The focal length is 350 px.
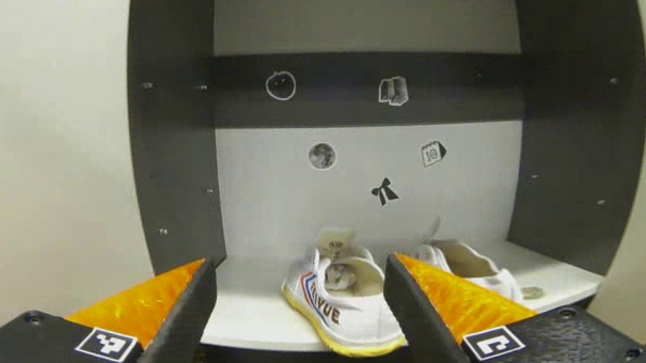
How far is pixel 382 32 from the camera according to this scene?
1.421 ft

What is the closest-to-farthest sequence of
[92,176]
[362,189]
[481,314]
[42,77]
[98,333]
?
1. [98,333]
2. [481,314]
3. [42,77]
4. [92,176]
5. [362,189]

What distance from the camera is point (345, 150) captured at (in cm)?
48.6

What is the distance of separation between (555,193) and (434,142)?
206 millimetres

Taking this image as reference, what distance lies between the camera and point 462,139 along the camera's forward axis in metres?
0.485

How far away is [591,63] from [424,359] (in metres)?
0.404

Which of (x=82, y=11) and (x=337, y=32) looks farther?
(x=337, y=32)

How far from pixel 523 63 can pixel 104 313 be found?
1.896ft

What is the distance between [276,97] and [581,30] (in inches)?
16.83

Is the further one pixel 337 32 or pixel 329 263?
pixel 337 32

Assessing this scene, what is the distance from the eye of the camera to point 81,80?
15.6 cm

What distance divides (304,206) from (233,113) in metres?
0.188

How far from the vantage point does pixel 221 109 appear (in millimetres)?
464

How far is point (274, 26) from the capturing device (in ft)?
1.403

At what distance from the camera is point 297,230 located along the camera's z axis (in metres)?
0.524

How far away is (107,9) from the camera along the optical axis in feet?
0.530

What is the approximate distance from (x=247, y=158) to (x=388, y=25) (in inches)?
11.84

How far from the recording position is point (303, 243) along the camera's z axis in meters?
0.532

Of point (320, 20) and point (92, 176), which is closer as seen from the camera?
point (92, 176)

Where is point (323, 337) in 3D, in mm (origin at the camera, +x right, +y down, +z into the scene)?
(1, 158, 273)

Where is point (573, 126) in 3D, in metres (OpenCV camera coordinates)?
(0.325, -0.060, 0.351)

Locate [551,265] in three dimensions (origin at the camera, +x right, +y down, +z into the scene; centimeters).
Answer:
(31.8, 15.3, 39.5)

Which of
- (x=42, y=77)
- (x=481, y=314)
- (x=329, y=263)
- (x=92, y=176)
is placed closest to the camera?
(x=481, y=314)
